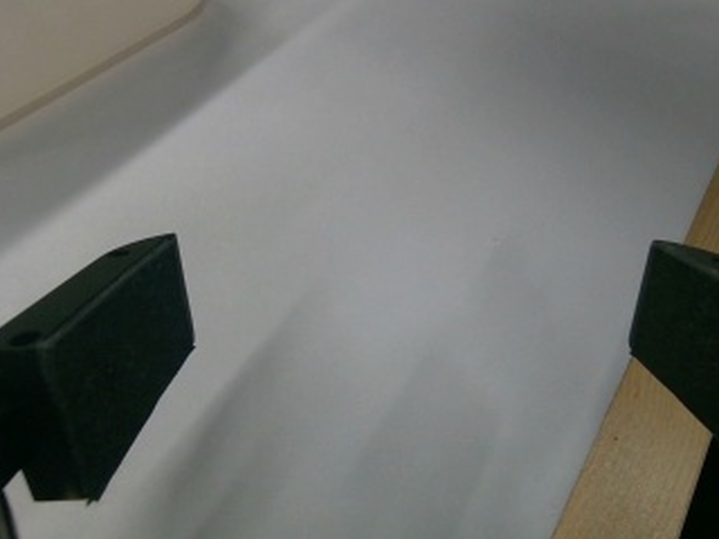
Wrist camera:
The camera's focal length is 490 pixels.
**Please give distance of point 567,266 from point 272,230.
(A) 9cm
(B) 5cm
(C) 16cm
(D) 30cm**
A

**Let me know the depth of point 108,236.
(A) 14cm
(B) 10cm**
A

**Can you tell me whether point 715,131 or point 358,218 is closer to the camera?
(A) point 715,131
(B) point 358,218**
B

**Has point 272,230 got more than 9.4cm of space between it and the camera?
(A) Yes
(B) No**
A

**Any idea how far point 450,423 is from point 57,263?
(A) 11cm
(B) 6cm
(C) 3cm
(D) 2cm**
A

